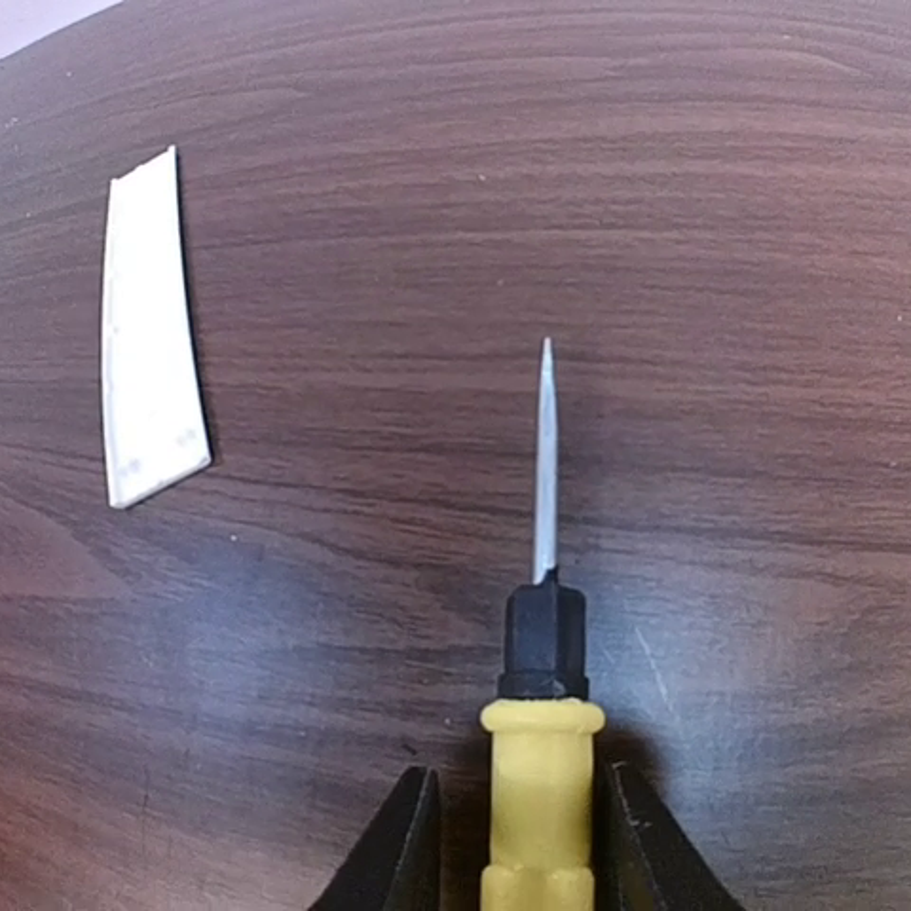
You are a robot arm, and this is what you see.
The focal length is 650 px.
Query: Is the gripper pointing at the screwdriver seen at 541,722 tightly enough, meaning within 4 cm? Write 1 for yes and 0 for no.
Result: 1
